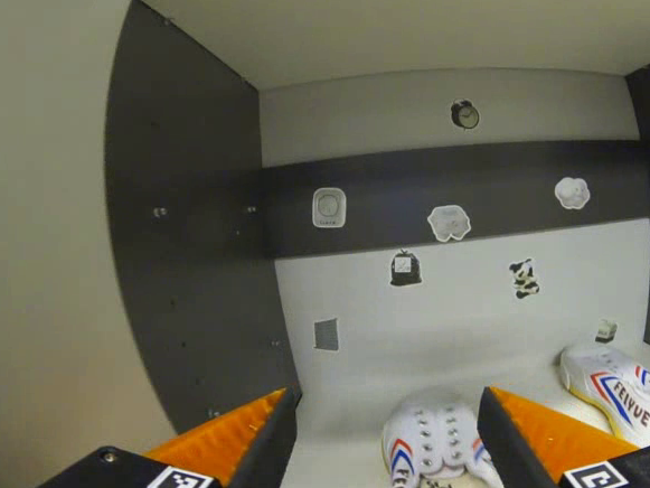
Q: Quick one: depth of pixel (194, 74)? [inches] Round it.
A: 9
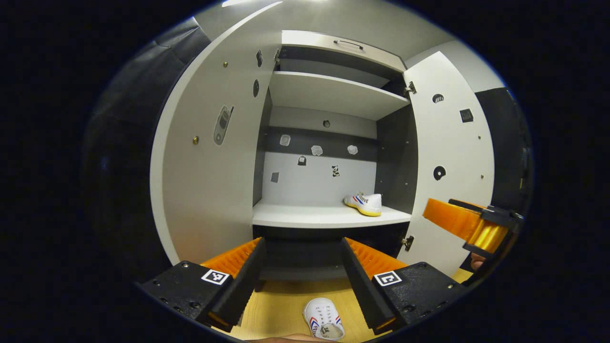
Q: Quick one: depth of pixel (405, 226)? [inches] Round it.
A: 15
